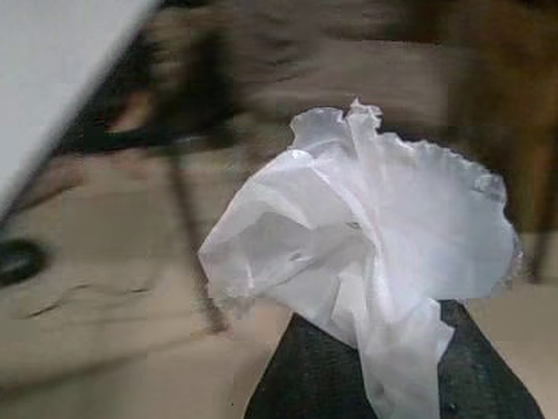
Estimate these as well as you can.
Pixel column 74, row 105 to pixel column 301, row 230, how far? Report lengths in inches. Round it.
17 inches
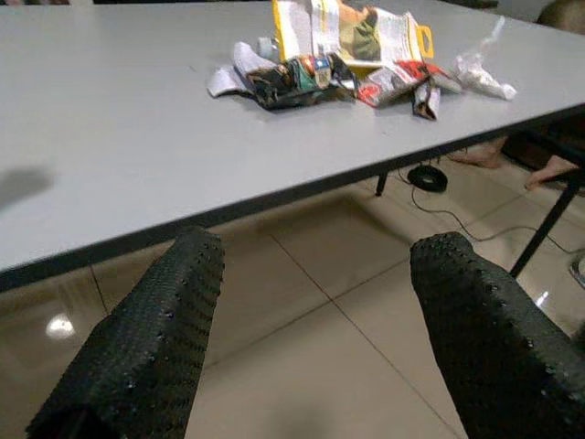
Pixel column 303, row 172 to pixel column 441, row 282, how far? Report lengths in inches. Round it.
8 inches
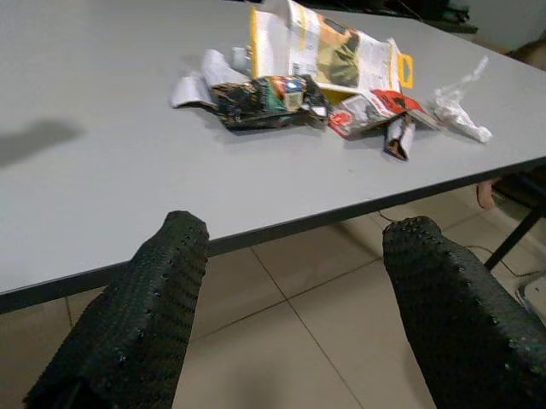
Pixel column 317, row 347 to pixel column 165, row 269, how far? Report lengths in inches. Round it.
36 inches
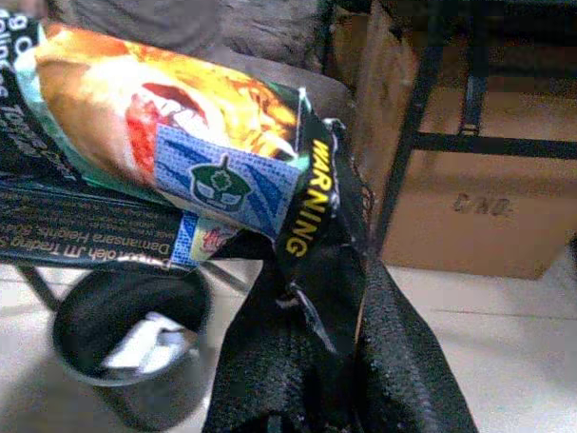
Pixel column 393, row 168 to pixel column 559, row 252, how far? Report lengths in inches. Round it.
21 inches
